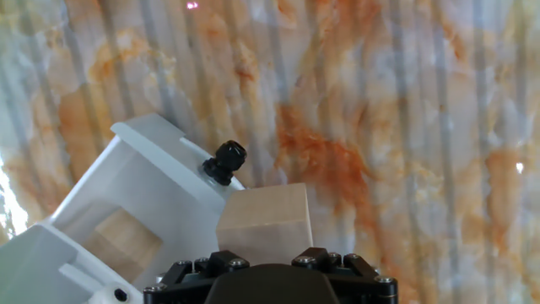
**Question:** Is the width of the black knob at pixel [220, 165] above 39 millimetres? (Y/N)
**Answer:** N

**Question:** What's the depth to the small tan wooden block at pixel [122, 243]?
**Answer:** The small tan wooden block at pixel [122, 243] sits about 368 millimetres away.

**Question:** What's your best estimate of how long the black knob at pixel [220, 165] is?
**Answer:** Probably 36 millimetres.

**Question:** i need the depth for the black knob at pixel [220, 165]
**Answer:** I'd estimate 329 millimetres.

**Question:** If you measured straight from the small tan wooden block at pixel [122, 243] to the black knob at pixel [220, 165] with a ruler, what would you get?
**Answer:** Estimated: 131 millimetres.

